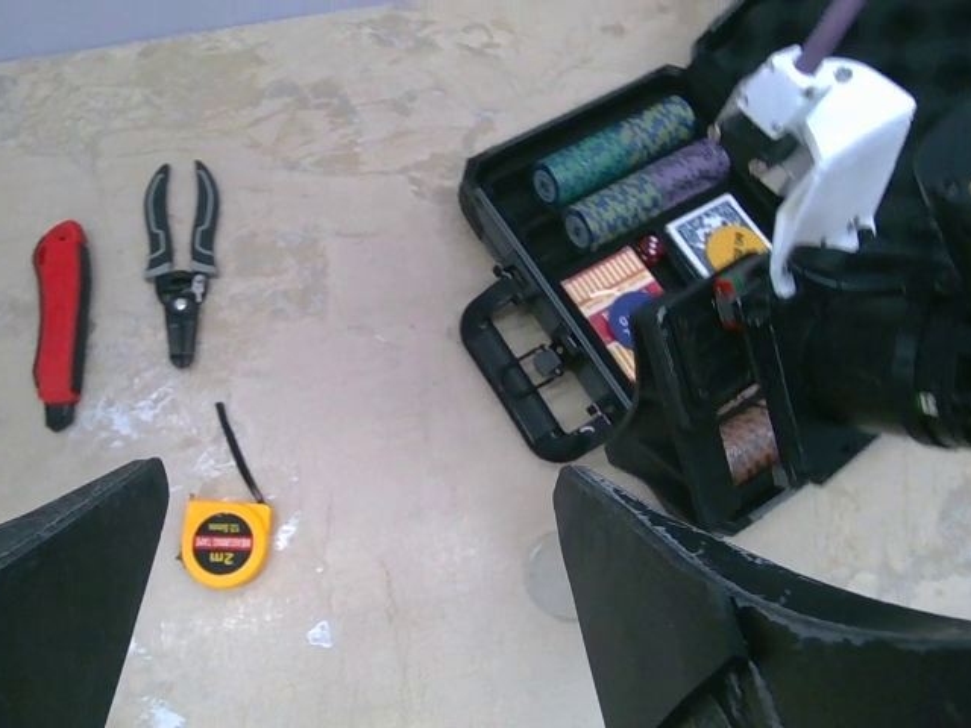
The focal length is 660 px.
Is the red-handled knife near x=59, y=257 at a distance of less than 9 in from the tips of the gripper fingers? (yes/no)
No.
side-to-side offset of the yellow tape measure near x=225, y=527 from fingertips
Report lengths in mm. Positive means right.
-104
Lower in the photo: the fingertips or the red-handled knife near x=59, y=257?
The fingertips.
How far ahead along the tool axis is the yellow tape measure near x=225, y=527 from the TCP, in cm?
13.1
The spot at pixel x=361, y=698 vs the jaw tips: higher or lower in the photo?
Lower.
